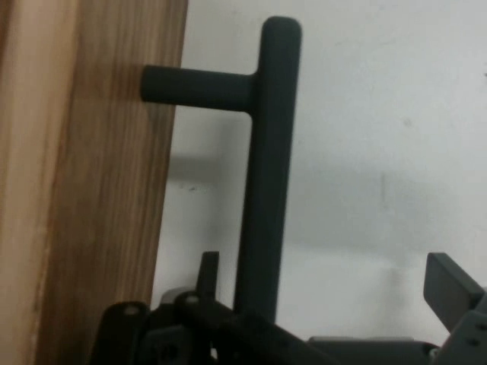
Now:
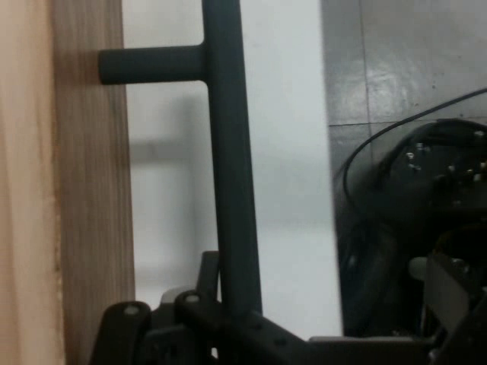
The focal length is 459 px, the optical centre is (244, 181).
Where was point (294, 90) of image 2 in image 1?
out of view
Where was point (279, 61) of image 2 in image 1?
out of view
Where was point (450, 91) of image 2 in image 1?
out of view
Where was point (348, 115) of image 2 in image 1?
out of view
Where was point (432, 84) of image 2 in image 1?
out of view
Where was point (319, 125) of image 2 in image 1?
out of view
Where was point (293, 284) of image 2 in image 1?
out of view
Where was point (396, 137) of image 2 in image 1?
out of view
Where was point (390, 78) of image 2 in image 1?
out of view
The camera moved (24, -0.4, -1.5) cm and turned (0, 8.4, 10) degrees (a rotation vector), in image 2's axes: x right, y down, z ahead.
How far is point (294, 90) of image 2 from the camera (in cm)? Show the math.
In image 1: out of view, so can't triangulate
Depth ~ 26.7 cm
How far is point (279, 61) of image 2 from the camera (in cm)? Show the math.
In image 1: out of view, so can't triangulate
Depth ~ 26.8 cm
